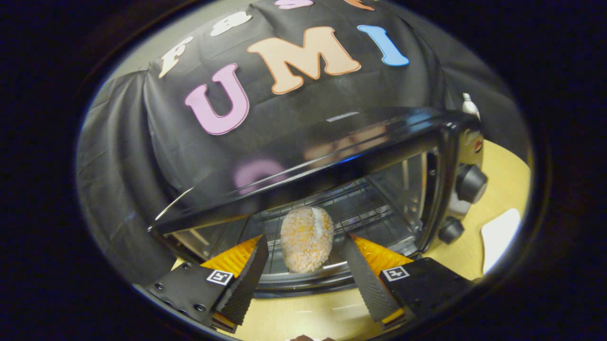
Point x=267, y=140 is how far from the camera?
Looking through the camera, point x=267, y=140 is about 0.558 meters away.

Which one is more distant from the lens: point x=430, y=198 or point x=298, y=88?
Between point x=298, y=88 and point x=430, y=198, the one that lies farther from the camera is point x=298, y=88.

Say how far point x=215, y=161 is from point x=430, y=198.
The real-world distance between point x=215, y=161 and point x=430, y=198 is approximately 0.718 meters.

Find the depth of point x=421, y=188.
The distance from the camera to point x=421, y=188 is 0.113 meters.

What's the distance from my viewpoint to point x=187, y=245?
The image puts point x=187, y=245 at a depth of 0.105 meters.

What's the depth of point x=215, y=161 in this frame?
In camera coordinates, point x=215, y=161 has a depth of 0.596 meters.

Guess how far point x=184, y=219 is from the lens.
The z-distance from the camera to point x=184, y=219 is 0.079 meters.

